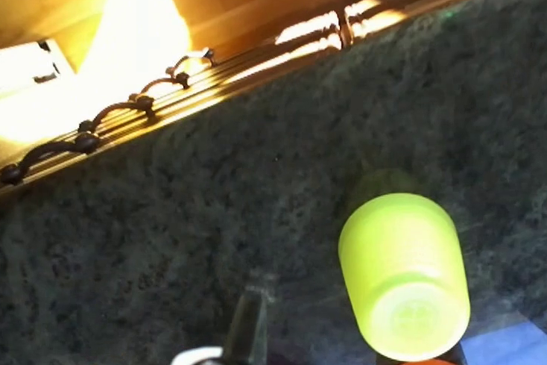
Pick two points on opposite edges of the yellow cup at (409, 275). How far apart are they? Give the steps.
Actual size ≈ 6.3 cm
Opposite edges: (347, 290), (463, 264)
Size in pixels = sqrt((463 - 347)^2 + (290 - 264)^2) = 119 px
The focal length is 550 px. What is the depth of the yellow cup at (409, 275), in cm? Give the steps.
Depth = focal length * actual size / size in pixels = 550 * 6.3 / 119 = 29.1 cm
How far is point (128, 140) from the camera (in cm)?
33.3
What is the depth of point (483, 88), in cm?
30.5
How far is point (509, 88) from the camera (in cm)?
30.5
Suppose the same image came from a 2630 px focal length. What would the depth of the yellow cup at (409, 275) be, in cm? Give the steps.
Depth = focal length * actual size / size in pixels = 2630 * 6.3 / 119 = 139.2 cm
